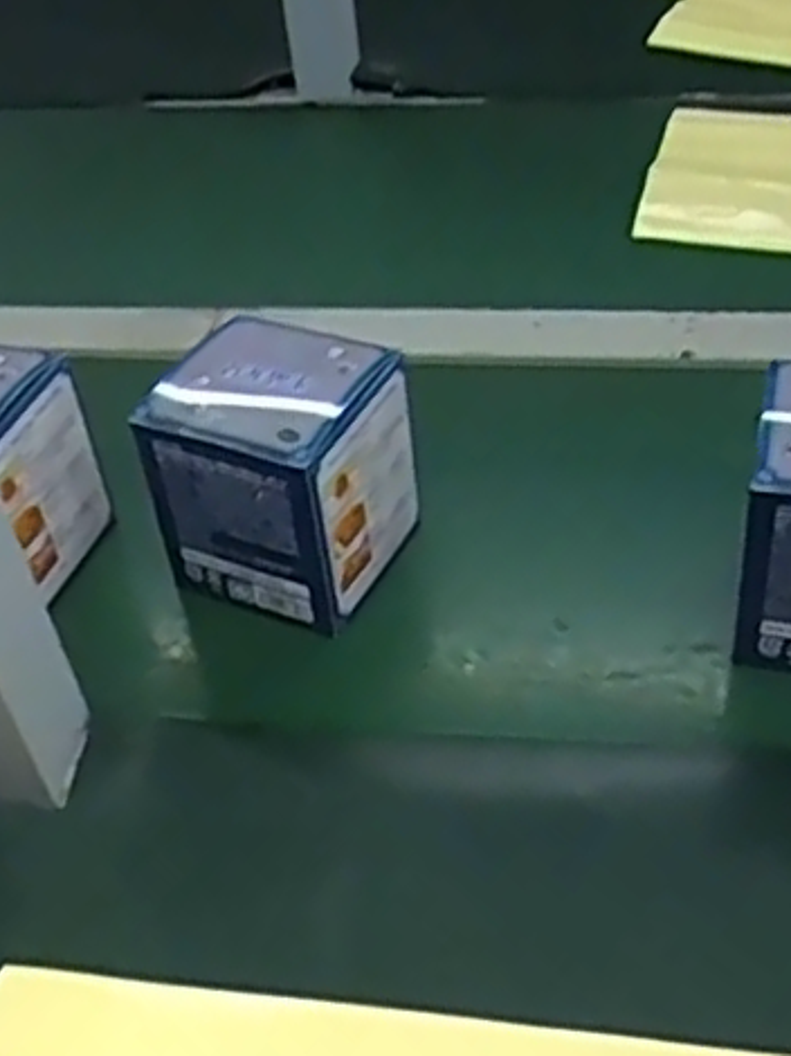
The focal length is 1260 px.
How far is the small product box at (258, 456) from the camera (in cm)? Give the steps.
Edge pixels: (273, 321), (275, 616)
True span: about 12.2 cm
Span in the image = sqrt((275 - 273)^2 + (616 - 321)^2) = 295 px
Depth = focal length * true span / span in the image = 1260 * 12.2 / 295 = 52.1 cm
